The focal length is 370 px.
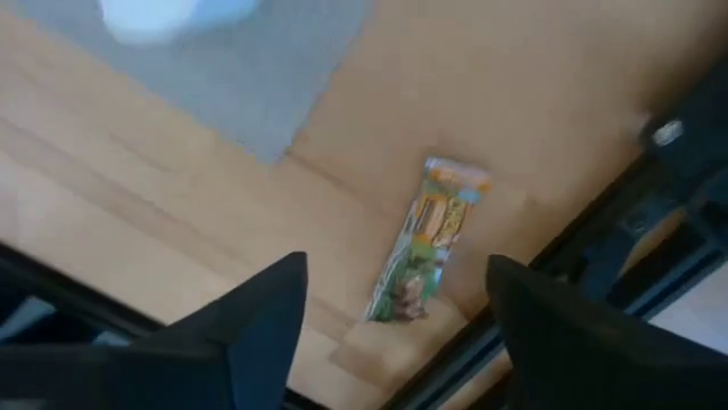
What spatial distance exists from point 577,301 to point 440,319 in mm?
205

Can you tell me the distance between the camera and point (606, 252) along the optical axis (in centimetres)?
20.3

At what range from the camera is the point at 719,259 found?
0.201m

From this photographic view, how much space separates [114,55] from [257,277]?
0.192 meters

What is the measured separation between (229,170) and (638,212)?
0.234 m

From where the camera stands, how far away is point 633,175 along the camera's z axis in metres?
0.201

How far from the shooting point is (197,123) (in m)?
0.215

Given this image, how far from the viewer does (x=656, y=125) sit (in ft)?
0.609

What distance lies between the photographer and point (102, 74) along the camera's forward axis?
8.12 inches

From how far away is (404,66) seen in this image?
0.640 feet

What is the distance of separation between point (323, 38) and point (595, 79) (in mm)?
144

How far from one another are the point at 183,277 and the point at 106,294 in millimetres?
68

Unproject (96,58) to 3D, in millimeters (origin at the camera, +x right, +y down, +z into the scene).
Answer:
(-148, -81, 203)

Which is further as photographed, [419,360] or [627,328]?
[419,360]

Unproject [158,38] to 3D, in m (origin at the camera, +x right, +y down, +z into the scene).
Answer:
(-0.109, -0.089, 0.196)

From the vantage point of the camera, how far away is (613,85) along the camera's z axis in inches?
7.59

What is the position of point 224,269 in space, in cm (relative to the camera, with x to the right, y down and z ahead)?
(-9.8, 4.6, 26.1)

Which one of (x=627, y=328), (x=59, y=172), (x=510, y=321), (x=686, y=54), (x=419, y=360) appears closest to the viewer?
(x=627, y=328)

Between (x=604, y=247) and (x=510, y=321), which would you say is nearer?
(x=510, y=321)

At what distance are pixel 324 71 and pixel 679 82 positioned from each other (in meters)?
0.186

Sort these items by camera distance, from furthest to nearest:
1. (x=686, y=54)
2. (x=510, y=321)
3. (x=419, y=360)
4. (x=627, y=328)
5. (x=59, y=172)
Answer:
(x=419, y=360)
(x=59, y=172)
(x=686, y=54)
(x=510, y=321)
(x=627, y=328)

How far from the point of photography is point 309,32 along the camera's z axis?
0.191 m

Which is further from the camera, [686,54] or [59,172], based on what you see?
[59,172]

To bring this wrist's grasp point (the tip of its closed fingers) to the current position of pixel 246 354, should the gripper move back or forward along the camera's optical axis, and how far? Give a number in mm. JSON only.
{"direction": "back", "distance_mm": 46}

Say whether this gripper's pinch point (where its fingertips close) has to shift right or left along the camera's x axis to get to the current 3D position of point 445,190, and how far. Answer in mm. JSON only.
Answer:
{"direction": "right", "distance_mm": 40}

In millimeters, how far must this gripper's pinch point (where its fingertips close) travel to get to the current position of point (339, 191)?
125

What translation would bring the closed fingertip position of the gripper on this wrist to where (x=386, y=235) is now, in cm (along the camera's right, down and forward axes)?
(0.5, 0.1, 13.0)
